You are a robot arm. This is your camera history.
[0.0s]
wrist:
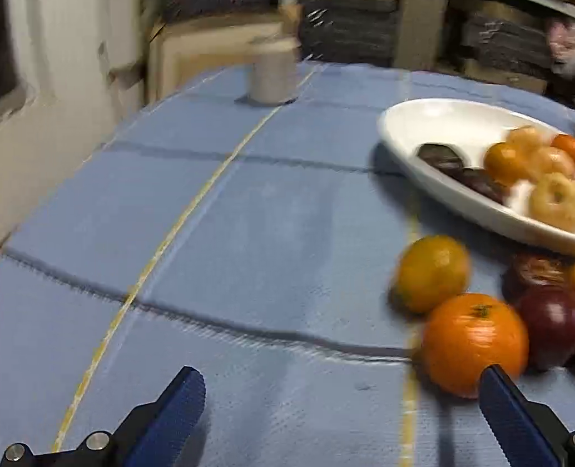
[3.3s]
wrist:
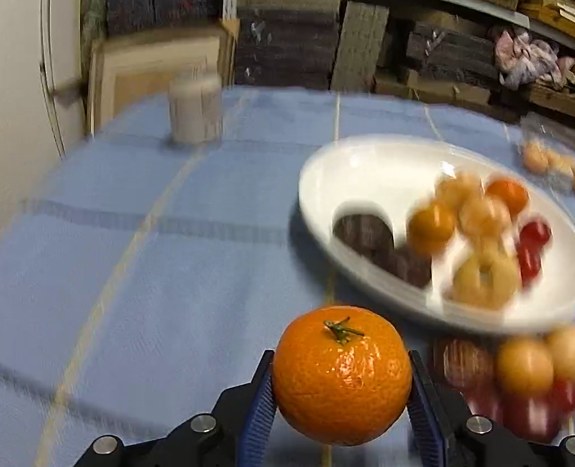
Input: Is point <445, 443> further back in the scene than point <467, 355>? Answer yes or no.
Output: No
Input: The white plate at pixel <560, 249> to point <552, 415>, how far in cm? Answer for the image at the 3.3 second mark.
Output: 18.7
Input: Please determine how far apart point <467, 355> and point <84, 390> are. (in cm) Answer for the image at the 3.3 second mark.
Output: 22.1
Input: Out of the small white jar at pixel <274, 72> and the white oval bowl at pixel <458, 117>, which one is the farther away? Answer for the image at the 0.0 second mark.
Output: small white jar
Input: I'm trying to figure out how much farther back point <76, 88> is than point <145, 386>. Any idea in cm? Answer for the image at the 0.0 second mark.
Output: 90.5
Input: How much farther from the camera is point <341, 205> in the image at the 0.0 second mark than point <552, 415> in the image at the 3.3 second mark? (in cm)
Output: 12.6
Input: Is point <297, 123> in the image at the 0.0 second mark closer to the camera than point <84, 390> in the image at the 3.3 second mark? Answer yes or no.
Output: No
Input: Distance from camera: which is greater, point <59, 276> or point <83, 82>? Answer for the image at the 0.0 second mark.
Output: point <83, 82>
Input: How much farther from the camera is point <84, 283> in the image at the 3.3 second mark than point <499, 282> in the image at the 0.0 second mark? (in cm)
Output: 5.0
